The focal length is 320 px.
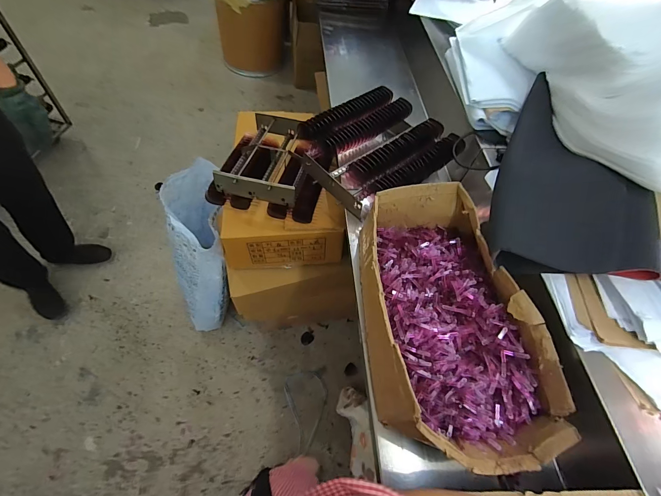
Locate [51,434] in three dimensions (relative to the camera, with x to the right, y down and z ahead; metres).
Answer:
(-0.954, 0.640, 1.085)

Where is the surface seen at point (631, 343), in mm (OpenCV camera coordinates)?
(461, 146, 486)

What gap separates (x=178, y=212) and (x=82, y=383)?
0.73m

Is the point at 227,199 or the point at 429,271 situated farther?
the point at 227,199

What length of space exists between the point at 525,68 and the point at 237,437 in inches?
57.06

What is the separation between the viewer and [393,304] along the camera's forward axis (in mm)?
558

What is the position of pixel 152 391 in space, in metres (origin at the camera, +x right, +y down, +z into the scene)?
(-0.668, 0.540, 1.194)

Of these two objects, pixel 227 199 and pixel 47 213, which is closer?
pixel 227 199

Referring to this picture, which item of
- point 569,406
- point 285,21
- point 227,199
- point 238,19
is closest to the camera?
point 569,406

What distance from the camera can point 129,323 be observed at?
51.25 inches

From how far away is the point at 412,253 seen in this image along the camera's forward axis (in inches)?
25.39

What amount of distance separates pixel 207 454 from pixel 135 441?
253 mm

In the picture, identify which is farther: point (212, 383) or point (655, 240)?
point (212, 383)

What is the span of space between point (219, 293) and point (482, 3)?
1.27 meters

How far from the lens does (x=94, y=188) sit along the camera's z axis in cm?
159.6

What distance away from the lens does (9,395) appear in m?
1.16

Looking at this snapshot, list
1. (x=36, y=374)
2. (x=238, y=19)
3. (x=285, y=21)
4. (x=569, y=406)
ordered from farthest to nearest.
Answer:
(x=285, y=21)
(x=238, y=19)
(x=36, y=374)
(x=569, y=406)

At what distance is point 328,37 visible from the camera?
118.7 centimetres

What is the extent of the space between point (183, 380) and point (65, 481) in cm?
42.8

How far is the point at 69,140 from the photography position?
1.75 metres

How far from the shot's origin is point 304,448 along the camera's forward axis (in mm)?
1158

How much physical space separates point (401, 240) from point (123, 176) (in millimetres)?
1619

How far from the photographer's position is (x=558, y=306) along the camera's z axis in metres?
0.52
